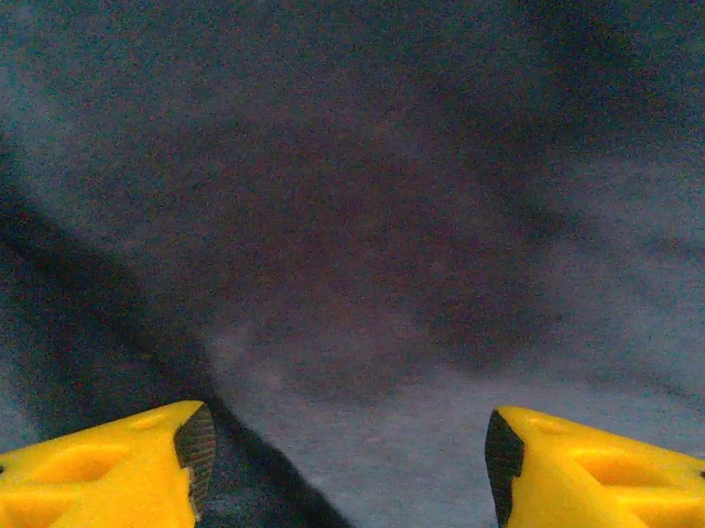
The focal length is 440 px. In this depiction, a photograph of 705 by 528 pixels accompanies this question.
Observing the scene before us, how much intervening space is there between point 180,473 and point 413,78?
0.093 meters

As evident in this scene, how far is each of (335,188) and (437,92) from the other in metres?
0.031

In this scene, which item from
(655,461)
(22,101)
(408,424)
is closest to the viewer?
(655,461)

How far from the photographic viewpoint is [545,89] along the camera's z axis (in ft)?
0.328

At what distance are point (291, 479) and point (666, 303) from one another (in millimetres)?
111

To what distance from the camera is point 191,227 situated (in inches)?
3.78

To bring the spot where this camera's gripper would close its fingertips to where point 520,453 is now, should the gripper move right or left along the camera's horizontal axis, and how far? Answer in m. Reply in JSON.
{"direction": "right", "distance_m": 0.031}

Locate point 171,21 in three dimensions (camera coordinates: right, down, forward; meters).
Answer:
(-0.035, -0.050, 0.087)

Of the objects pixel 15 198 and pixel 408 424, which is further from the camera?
pixel 408 424

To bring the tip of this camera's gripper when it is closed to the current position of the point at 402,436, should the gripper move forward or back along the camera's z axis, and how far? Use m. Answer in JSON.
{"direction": "forward", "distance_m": 0.020}

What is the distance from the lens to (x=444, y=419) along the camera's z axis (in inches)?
4.51

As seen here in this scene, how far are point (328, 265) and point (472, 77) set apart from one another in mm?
54

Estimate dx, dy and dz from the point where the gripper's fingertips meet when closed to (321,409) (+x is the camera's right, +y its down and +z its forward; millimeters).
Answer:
(-7, 2, 16)

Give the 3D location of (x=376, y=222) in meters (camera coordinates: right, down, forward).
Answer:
(0.007, -0.010, 0.101)

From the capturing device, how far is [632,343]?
0.386 ft

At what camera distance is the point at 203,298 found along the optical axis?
100 millimetres

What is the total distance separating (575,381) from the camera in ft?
0.386

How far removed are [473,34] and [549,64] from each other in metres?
0.020

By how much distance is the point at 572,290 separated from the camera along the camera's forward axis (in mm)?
112

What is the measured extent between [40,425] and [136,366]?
0.078 feet

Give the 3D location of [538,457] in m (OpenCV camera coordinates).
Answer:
(0.032, 0.031, 0.071)

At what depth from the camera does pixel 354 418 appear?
11.1cm

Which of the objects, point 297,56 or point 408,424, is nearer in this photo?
point 297,56

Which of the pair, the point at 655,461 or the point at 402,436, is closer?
the point at 655,461

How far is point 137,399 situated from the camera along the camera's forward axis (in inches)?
3.96

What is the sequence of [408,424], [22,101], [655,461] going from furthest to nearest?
1. [408,424]
2. [22,101]
3. [655,461]

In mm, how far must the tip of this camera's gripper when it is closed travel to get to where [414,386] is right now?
25
